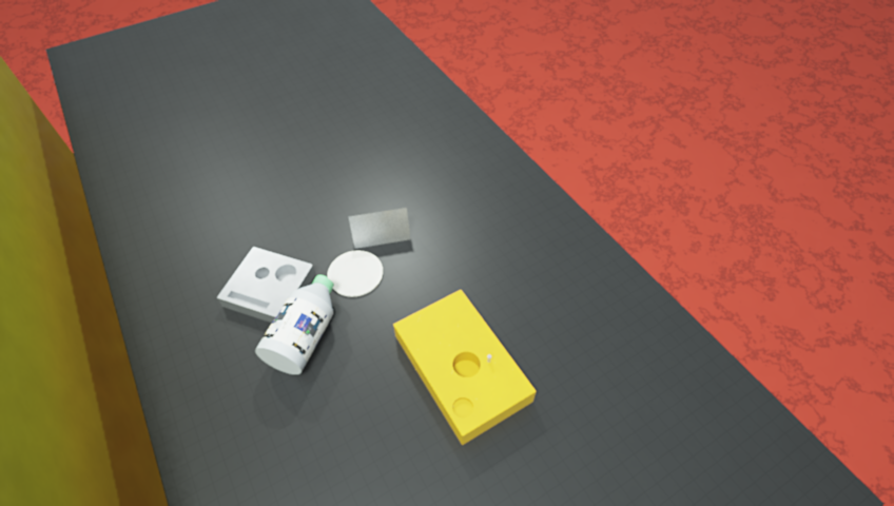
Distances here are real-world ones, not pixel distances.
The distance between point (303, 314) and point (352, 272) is 140 millimetres.
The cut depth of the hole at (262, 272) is 22 millimetres.
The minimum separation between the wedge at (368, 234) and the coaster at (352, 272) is 9 millimetres.
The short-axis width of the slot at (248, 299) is 12 millimetres.
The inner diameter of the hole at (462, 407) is 28 millimetres.
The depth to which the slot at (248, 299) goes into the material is 9 millimetres.
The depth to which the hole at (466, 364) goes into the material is 28 millimetres.
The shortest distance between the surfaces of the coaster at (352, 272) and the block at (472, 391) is 91 millimetres.
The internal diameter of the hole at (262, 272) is 24 millimetres.
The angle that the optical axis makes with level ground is 53 degrees.
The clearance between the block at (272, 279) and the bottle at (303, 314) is 5 millimetres.
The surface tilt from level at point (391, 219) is 72 degrees.
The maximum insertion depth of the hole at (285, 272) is 13 millimetres.
